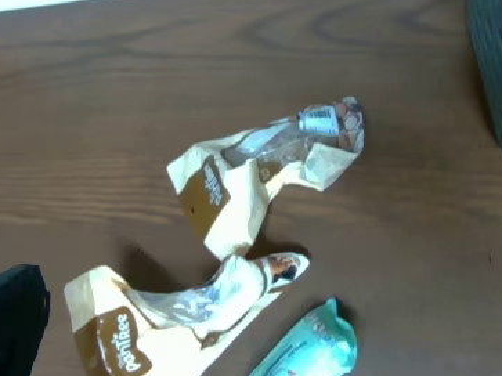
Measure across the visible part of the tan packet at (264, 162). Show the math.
Actual size ≈ 21.8 cm
Opposite edges: (191, 220), (348, 97)
Apparent size = √((348 - 191)² + (220 - 97)²) = 199 px
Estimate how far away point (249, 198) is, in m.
0.433
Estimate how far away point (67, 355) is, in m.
0.452
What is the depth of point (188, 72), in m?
0.580
